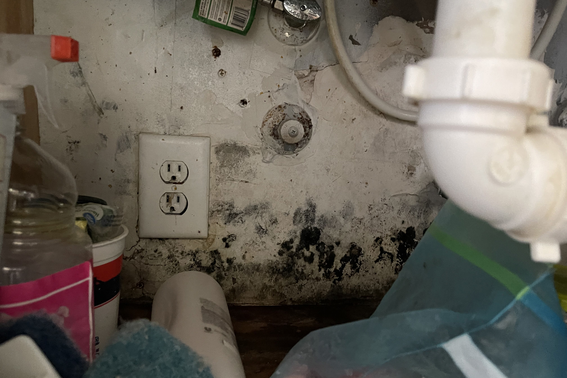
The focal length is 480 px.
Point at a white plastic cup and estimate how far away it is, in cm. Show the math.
Location: (107, 288)
Opposite edges: (98, 355), (122, 225)
Apparent size = √((122 - 98)² + (355 - 225)²) = 132 px
Actual size ≈ 12.6 cm
Depth = focal length · actual size / apparent size = 480 · 12.6 / 132 = 45.8 cm
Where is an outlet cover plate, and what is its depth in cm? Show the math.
Location: (189, 187)
Opposite edges: (173, 135), (174, 237)
Apparent size = √((174 - 173)² + (237 - 135)²) = 102 px
Actual size ≈ 12.1 cm
Depth = focal length · actual size / apparent size = 480 · 12.1 / 102 = 56.9 cm
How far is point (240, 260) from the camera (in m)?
0.608
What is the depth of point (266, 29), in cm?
56.4
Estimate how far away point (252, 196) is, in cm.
59.8
